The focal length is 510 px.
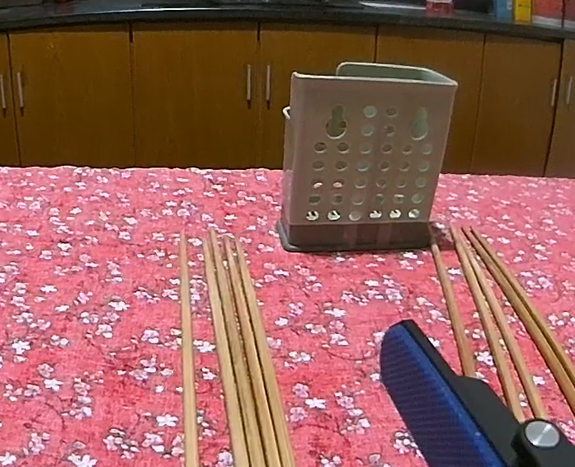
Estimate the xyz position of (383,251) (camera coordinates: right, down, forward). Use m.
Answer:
(0.082, 0.016, 0.431)

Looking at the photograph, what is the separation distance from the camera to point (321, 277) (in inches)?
15.17

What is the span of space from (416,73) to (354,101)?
0.093 metres

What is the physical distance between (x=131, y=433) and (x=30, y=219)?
270 millimetres

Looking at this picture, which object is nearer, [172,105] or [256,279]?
[256,279]

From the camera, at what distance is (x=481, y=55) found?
160.6 centimetres

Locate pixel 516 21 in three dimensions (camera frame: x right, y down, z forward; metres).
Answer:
(0.968, -0.801, 1.788)

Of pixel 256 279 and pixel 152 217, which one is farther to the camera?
pixel 152 217

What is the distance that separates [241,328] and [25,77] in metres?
1.360

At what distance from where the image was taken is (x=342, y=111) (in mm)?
367

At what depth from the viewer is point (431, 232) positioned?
46.8 centimetres

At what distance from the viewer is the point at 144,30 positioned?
1.349m

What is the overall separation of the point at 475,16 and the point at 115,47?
1271 mm

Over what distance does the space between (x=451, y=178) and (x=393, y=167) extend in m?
0.231

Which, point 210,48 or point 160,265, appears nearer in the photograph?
point 160,265

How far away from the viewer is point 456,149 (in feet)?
5.725

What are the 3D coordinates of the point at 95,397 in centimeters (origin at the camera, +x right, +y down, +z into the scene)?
(-9.9, 9.1, 25.2)

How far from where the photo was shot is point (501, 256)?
0.434 metres

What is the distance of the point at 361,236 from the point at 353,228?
0.42 inches

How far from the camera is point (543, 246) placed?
45.8 cm

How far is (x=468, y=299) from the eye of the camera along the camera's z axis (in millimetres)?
371

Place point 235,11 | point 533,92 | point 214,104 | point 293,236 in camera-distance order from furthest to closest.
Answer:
1. point 533,92
2. point 214,104
3. point 235,11
4. point 293,236

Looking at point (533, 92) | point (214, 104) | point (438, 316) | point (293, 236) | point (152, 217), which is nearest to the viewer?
point (438, 316)
